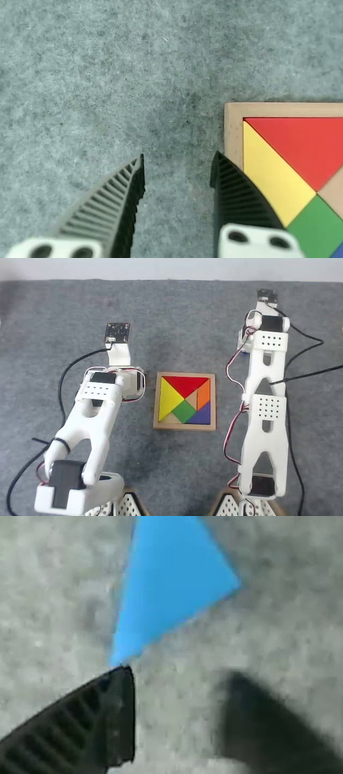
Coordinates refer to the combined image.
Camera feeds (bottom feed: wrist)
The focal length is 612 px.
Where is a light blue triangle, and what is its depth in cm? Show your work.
Position in the image: (170, 562)
Endpoints: (128, 557), (237, 577)
Span in pixels = √((237 - 128)² + (577 - 557)²) = 111 px
Physical span ≈ 2.5 cm
Depth = focal length × physical span / span in pixels = 612 × 2.5 / 111 = 13.8 cm
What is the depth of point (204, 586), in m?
0.14
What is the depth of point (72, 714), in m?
0.11
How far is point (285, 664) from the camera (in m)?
0.14
